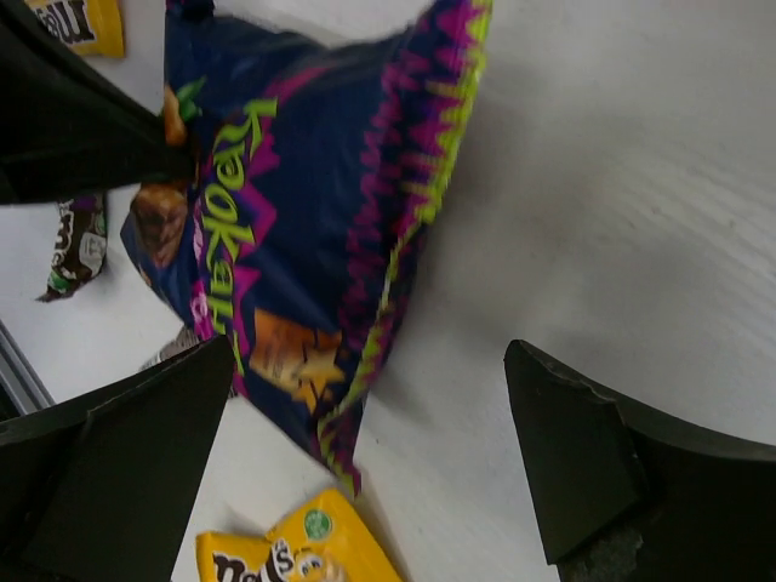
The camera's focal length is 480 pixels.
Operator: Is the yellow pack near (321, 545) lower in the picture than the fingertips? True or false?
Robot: true
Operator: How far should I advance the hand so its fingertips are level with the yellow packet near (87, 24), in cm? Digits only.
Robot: 26.6
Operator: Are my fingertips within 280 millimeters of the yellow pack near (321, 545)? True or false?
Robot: true
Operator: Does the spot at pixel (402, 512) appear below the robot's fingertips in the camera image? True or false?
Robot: true
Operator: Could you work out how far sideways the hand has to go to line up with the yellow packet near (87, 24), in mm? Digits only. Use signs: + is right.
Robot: -202
